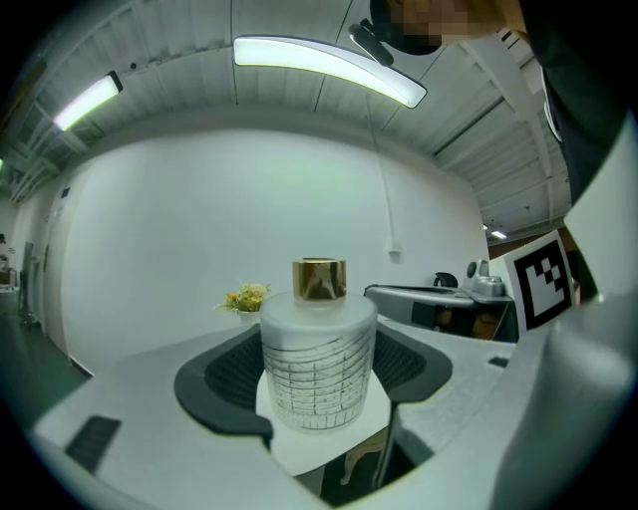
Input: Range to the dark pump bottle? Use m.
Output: I can't find the dark pump bottle in this picture.
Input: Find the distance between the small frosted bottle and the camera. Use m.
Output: 0.060m
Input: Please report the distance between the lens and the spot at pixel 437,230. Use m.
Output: 1.084m
